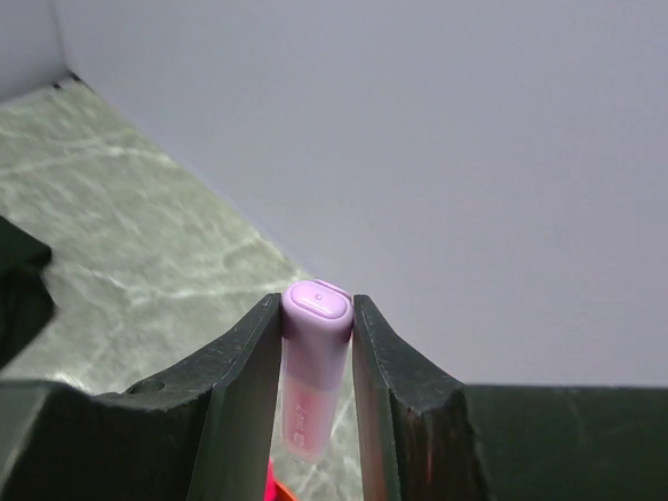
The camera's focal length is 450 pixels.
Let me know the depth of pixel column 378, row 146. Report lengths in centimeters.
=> about 37.1 cm
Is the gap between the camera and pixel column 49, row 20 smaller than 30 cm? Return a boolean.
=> false
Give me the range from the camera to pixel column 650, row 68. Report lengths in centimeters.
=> about 23.1 cm
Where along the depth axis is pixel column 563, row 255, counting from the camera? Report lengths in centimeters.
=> about 31.9 cm
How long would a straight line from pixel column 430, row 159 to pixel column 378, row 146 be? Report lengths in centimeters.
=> about 4.8 cm
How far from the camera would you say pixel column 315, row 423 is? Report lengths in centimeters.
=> about 17.3 cm
